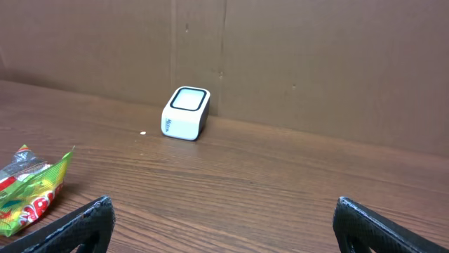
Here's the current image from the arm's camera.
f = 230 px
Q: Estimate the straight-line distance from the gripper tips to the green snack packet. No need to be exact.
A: 31 cm
